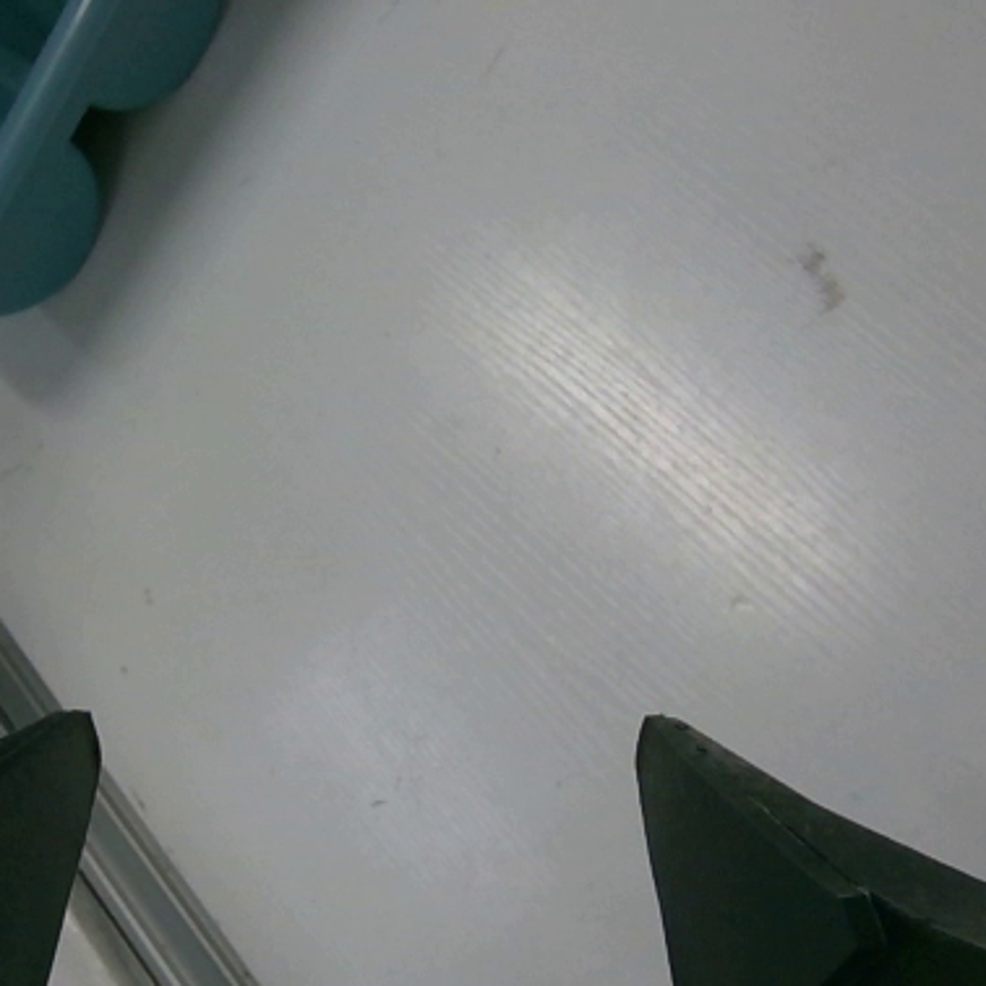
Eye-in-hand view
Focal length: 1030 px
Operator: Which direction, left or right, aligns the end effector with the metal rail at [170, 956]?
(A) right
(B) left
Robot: (B) left
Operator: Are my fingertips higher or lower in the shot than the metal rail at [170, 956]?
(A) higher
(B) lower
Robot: (A) higher
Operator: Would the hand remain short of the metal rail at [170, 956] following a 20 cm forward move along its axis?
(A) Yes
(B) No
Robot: (B) No
